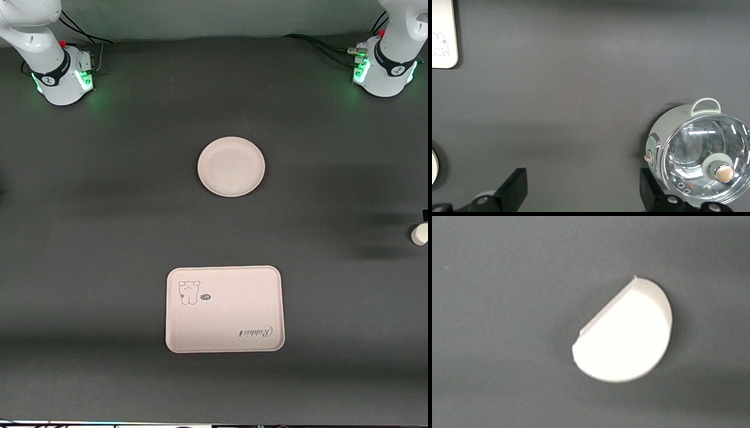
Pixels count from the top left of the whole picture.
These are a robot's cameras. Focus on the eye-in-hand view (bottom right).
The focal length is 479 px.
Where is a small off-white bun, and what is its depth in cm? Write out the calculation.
Location: (622, 332)
Edge pixels: (590, 376), (667, 299)
Size in pixels = √((667 − 590)² + (376 − 299)²) = 109 px
Actual size ≈ 6.3 cm
Distance = focal length × actual size ÷ size in pixels = 479 × 6.3 ÷ 109 = 27.7 cm
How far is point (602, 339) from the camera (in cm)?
27.2
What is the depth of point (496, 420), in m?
0.346
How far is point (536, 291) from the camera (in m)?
0.300
